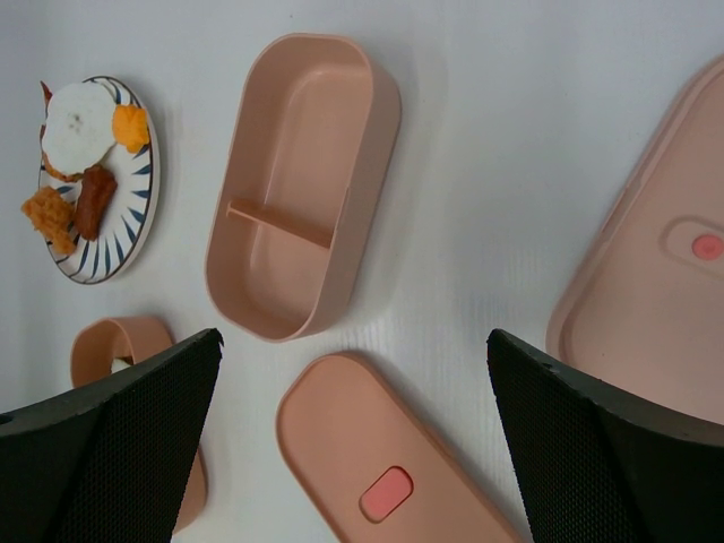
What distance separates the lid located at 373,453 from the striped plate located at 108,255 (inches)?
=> 12.8 inches
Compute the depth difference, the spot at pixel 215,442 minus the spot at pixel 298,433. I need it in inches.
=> 2.1 inches
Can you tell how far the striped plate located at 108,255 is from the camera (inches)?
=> 16.9 inches
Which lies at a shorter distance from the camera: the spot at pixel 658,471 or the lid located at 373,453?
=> the spot at pixel 658,471
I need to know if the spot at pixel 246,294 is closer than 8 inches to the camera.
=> no
